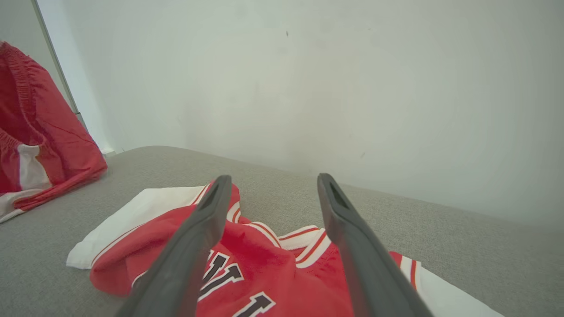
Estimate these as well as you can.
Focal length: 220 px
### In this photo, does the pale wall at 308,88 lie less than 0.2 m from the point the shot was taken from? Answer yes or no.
no

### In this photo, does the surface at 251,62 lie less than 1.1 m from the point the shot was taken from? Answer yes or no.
yes

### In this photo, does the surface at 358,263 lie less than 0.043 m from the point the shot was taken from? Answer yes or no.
no

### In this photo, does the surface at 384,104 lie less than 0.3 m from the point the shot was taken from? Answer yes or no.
no

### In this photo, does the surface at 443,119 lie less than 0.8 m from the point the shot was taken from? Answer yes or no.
yes

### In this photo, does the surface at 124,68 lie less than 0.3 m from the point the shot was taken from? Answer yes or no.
no

